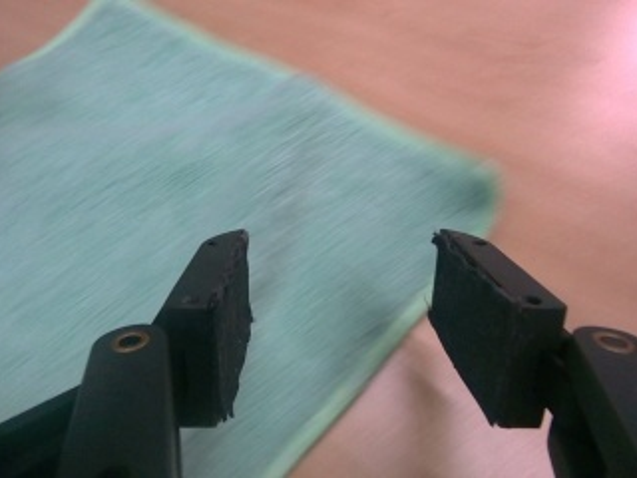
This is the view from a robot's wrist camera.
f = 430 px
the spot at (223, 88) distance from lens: 0.20 meters
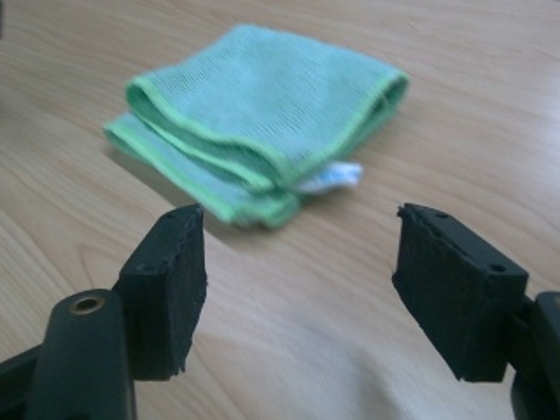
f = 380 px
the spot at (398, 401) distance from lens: 0.12 meters
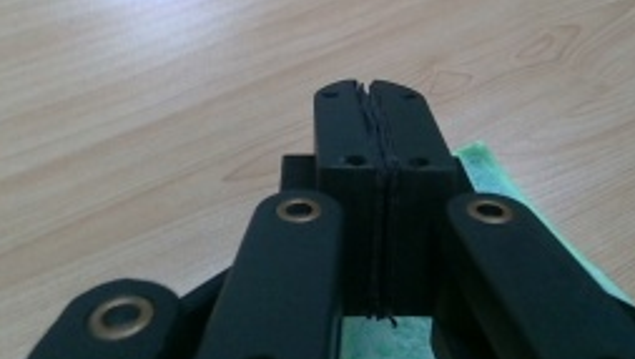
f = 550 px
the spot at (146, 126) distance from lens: 0.27 meters
